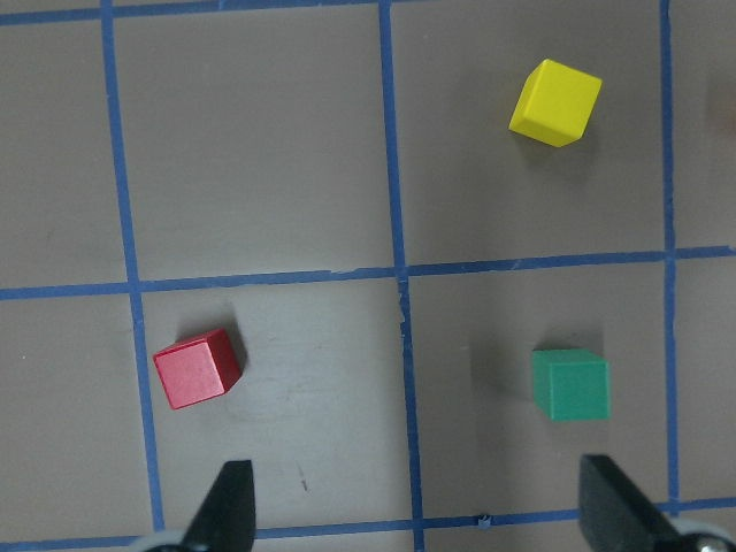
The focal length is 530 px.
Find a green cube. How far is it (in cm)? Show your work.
Position in the image: (570, 376)
Edge pixels: (533, 386), (609, 383)
Size in the image = √((609 − 533)² + (386 − 383)²) = 76 px
Physical size ≈ 6.3 cm
Depth = focal length × physical size ÷ size in the image = 530 × 6.3 ÷ 76 = 43.9 cm
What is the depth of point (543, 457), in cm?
49.4
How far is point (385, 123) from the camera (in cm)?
46.6
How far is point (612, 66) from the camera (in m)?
0.464
